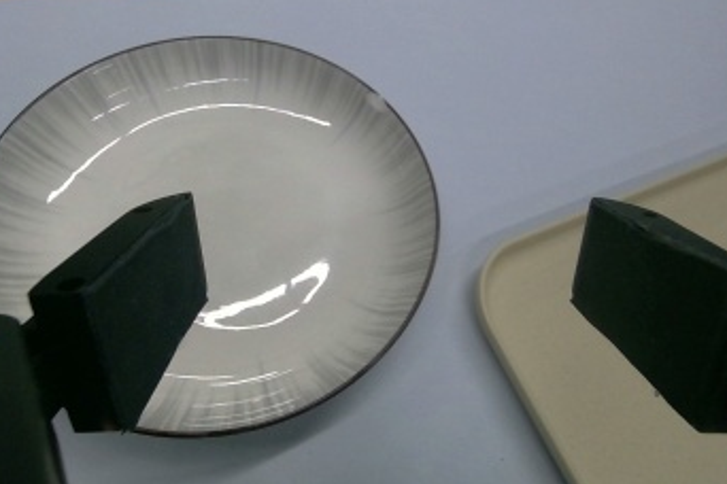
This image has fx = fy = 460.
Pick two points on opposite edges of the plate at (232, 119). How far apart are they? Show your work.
Actual size ≈ 17.7 cm
Edges: (38, 99), (382, 352)
Size in pixels = √((382 − 38)² + (352 − 99)²) = 427 px
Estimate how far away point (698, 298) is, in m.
0.071
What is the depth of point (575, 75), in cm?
30.0
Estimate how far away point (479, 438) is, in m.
0.187
